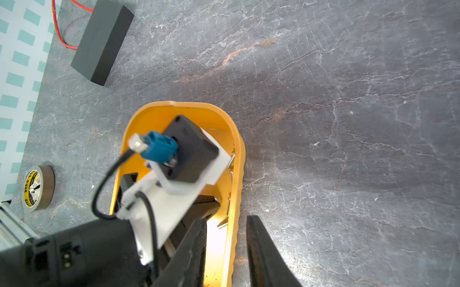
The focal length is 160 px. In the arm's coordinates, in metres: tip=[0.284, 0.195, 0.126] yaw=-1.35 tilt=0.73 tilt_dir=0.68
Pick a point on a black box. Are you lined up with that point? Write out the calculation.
Black box: at (111, 19)
Where the gripper would land if lowered straight down: (261, 199)
Error right in the image ≈ -0.295 m
Error up in the image ≈ 0.318 m
Image right, in the arm's axes = (cos(yaw), sin(yaw)) = (cos(-1.35), sin(-1.35)) = (0.219, -0.976)
Image up, in the arm's axes = (-sin(yaw), cos(yaw)) = (0.976, 0.219)
Move = error right × image right + error up × image up = -0.295 × (0.219, -0.976) + 0.318 × (0.976, 0.219) = (0.246, 0.358) m
New position = tip + move = (0.284, 0.195) + (0.246, 0.358) = (0.530, 0.553) m
Distance to move = √(0.246² + 0.358²) = 0.434 m
Lined up (within 0.02 m)? 0.434 ≥ 0.02, so no
